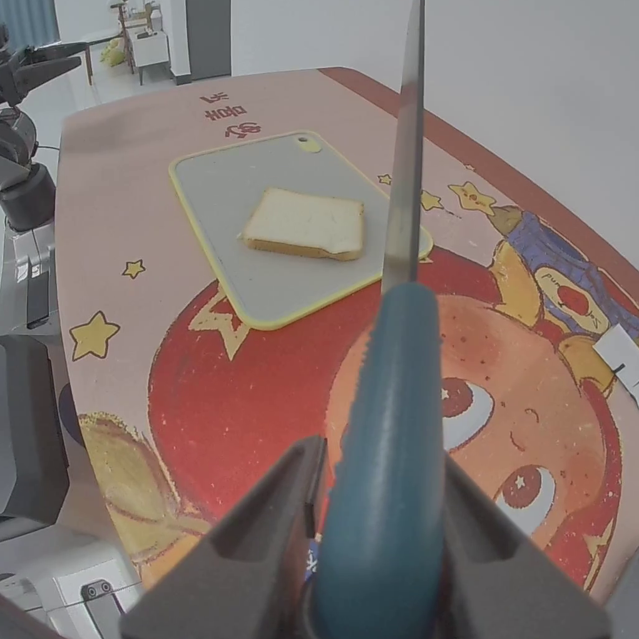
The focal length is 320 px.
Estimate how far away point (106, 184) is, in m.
0.300
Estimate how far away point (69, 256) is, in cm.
23.4
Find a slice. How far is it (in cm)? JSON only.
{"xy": [325, 227], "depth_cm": 29.4}
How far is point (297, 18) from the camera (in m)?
0.764
